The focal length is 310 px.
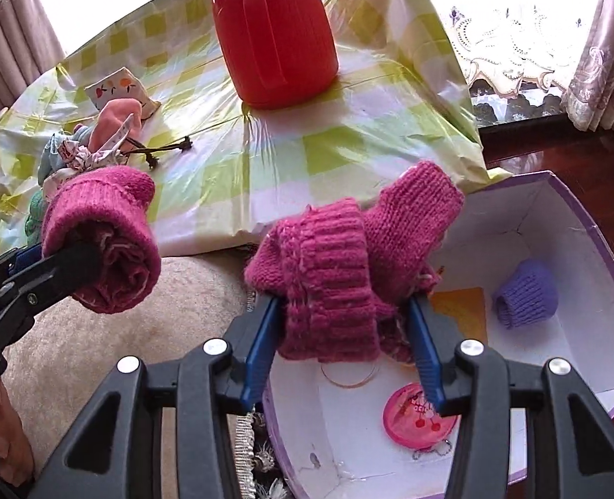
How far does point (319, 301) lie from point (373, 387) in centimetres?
24.3

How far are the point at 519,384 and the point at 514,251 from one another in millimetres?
318

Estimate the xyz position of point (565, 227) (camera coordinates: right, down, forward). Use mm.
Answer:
(260, -14, 230)

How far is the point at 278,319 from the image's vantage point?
10.4cm

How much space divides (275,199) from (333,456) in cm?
26.4

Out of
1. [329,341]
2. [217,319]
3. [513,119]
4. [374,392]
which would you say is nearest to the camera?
[329,341]

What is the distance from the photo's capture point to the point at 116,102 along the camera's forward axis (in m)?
0.338

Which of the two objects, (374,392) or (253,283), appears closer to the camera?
(253,283)

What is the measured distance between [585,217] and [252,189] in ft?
1.051

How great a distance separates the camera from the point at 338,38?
0.379m

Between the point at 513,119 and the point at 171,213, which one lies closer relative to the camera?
the point at 171,213

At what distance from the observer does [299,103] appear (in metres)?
0.323

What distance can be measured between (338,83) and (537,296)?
0.325 m

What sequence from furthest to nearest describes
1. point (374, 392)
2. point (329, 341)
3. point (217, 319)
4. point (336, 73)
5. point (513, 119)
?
point (513, 119), point (336, 73), point (374, 392), point (217, 319), point (329, 341)

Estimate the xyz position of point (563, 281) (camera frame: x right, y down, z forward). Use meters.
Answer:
(0.272, 0.046, 0.244)

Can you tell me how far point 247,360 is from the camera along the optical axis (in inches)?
3.12

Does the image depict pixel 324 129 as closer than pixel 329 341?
No

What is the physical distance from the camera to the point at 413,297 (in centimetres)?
10.3

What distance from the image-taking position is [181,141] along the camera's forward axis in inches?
13.28

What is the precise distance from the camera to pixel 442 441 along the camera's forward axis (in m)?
0.244

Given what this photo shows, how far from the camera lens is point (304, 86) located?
30.2cm

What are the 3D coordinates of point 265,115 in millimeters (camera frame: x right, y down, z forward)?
(-51, -153, 328)

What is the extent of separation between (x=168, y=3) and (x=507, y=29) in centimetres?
98.7
